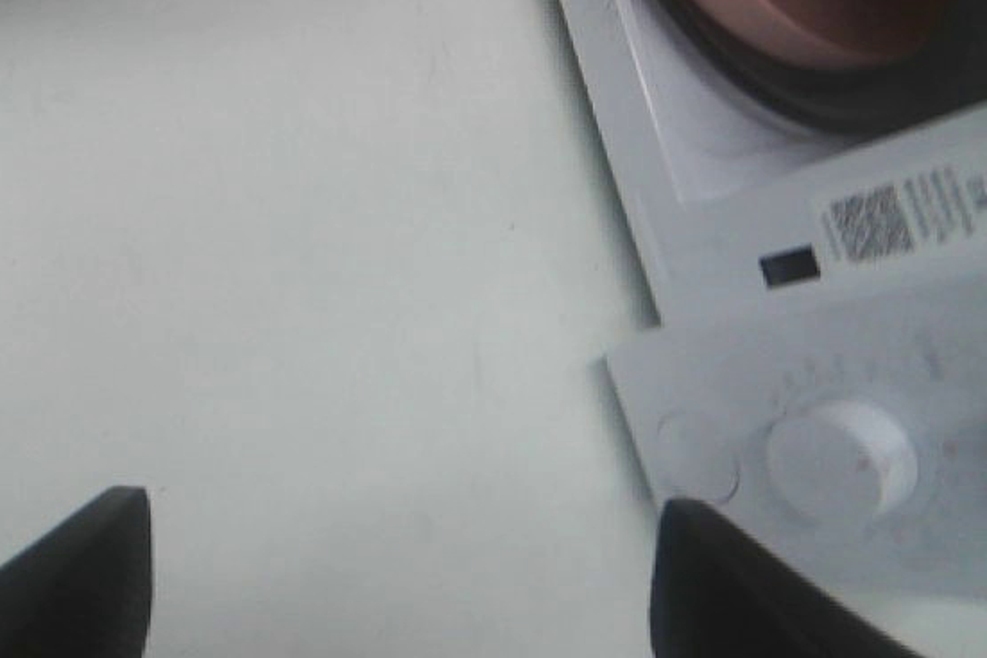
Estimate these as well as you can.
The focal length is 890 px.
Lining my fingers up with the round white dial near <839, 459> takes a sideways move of 12.8 cm right.
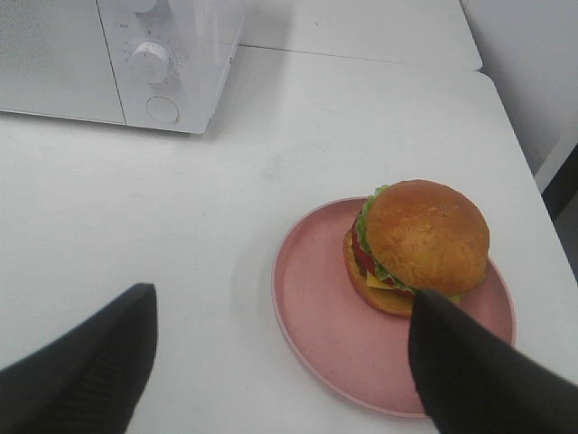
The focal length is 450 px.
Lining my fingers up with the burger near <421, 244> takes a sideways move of 10.2 cm right.
